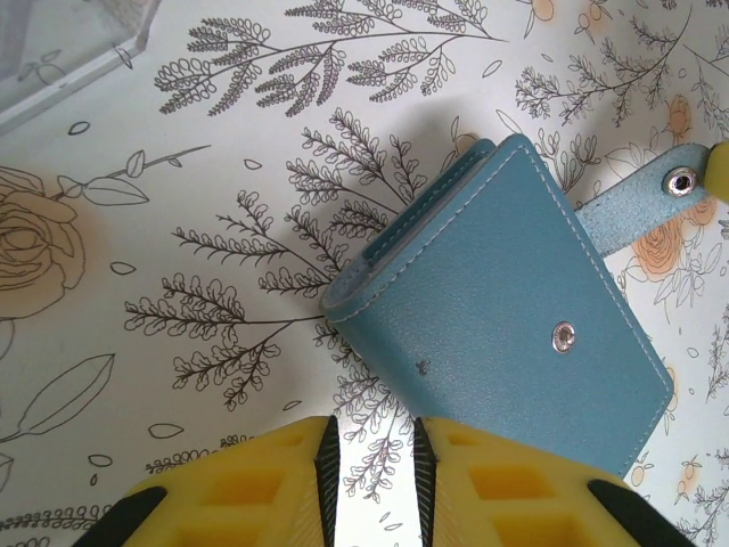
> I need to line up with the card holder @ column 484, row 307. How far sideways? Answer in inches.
I'd say 1 inch to the right.
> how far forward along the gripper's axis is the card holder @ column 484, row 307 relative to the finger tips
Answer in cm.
Roughly 3 centimeters ahead of the tips.
